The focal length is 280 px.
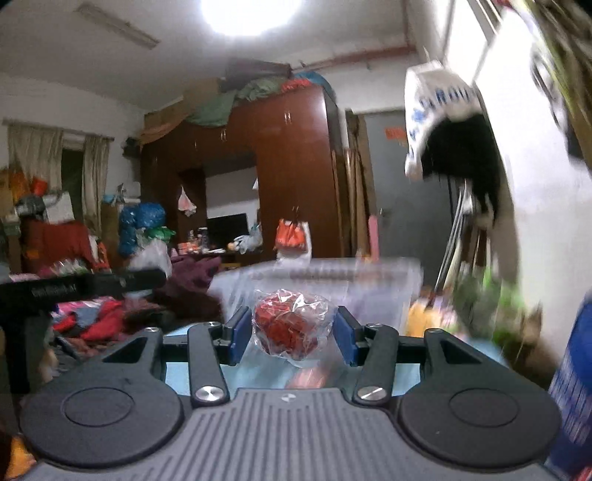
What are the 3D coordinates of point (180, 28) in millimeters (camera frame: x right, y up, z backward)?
(-1210, 2345, -2063)

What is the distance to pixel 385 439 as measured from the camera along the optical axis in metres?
0.043

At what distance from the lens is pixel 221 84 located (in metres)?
2.867

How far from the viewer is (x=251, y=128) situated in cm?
269.9

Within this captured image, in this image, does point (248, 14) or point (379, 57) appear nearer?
point (248, 14)

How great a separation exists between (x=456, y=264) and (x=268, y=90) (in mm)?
2418

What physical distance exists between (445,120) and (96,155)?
4110 millimetres

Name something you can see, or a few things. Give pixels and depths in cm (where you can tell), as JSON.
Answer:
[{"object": "blue bag", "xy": [573, 388]}, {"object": "white plastic basket", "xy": [370, 292], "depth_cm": 27.0}, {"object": "light blue table", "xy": [259, 373], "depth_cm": 35.5}]

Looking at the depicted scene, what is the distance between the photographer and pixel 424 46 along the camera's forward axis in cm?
185.1

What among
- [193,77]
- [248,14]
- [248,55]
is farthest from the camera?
[193,77]

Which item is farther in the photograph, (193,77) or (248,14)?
(193,77)

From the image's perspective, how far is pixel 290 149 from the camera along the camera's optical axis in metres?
2.563

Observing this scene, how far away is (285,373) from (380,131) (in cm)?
271.3

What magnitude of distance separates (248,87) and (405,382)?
3122 mm

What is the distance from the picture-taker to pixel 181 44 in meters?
2.348

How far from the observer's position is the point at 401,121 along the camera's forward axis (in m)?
2.432

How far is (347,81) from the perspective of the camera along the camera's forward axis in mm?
2770

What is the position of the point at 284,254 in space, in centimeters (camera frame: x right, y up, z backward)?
(-9.0, -6.3, -261.1)
